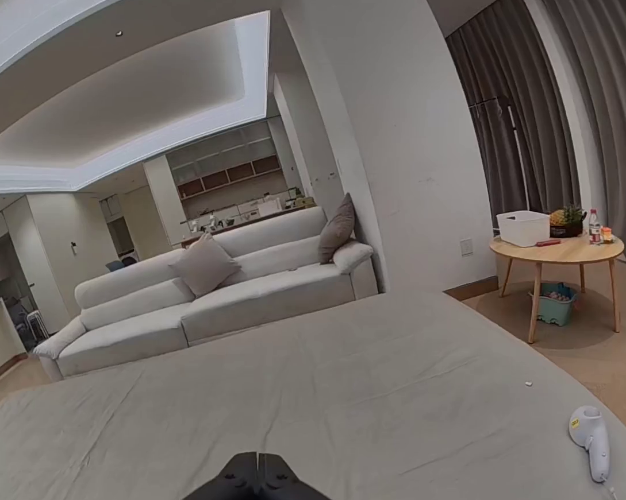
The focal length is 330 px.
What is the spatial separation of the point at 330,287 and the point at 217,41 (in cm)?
276.5

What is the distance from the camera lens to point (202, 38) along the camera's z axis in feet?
8.96

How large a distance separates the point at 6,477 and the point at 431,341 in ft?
3.88

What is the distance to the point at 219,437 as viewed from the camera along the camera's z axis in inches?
22.06

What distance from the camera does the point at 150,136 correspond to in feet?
16.72

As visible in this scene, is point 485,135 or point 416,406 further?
point 485,135

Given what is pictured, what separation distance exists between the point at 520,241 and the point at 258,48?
308.2 cm

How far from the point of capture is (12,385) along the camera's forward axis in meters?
2.32

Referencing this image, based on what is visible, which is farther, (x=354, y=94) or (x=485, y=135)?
(x=485, y=135)

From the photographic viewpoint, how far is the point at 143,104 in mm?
3698

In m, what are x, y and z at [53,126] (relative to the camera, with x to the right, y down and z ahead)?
(-2.883, -1.663, 2.892)

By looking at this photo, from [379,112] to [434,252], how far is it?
0.89 meters

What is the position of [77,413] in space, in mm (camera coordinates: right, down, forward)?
(-723, 484, 736)

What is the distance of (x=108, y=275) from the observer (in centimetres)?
252.0

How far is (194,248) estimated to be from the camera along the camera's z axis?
2.49 meters

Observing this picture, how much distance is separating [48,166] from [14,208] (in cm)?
90.6

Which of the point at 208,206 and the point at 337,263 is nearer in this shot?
the point at 337,263

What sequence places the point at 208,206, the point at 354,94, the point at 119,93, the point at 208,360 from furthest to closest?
the point at 208,206, the point at 119,93, the point at 354,94, the point at 208,360

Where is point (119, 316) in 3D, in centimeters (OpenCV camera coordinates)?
(-162.6, 51.2, 239.1)

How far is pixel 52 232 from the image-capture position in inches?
168.25

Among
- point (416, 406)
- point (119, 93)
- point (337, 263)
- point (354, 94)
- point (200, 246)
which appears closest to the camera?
point (416, 406)

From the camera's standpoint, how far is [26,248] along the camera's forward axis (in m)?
3.88

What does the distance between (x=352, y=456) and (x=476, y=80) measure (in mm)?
4024
